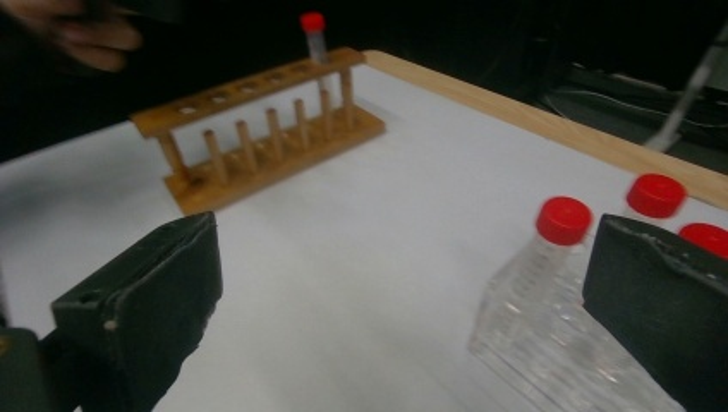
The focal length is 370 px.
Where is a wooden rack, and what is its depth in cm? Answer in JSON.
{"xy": [210, 184], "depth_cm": 36.2}
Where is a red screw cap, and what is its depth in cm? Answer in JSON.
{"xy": [706, 236], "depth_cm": 14.5}
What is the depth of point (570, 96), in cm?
176.7
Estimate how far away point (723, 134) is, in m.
1.460
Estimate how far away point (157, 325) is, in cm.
6.5
